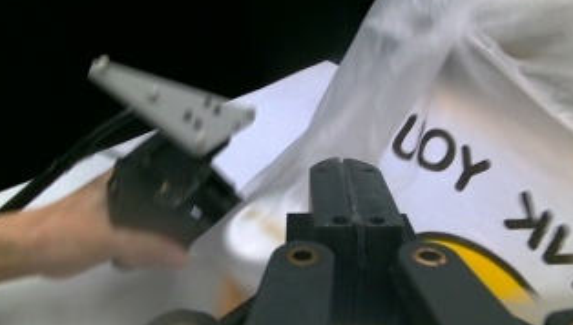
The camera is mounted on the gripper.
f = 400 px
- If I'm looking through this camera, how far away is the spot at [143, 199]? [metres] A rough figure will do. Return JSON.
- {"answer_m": 0.24}
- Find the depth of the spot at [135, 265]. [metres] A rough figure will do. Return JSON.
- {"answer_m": 0.25}
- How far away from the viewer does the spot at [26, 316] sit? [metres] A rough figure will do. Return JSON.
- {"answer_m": 0.32}
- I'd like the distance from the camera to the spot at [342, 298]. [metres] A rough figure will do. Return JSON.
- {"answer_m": 0.08}
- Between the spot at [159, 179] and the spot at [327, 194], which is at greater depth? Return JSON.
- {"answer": "spot at [159, 179]"}
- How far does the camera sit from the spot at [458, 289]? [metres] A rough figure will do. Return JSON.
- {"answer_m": 0.06}
